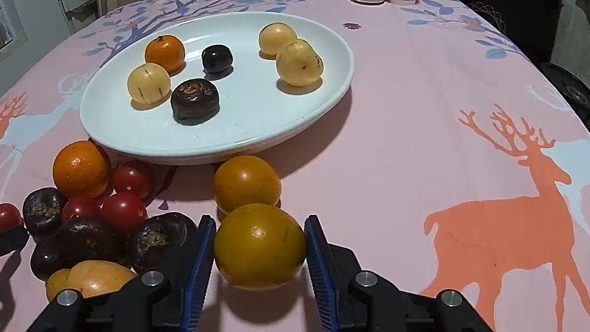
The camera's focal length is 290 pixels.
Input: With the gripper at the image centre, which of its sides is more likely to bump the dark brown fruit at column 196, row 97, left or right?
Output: left
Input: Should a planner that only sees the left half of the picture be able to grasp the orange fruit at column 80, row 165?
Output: yes
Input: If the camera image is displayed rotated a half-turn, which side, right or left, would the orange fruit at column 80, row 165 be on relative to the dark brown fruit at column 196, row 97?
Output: right
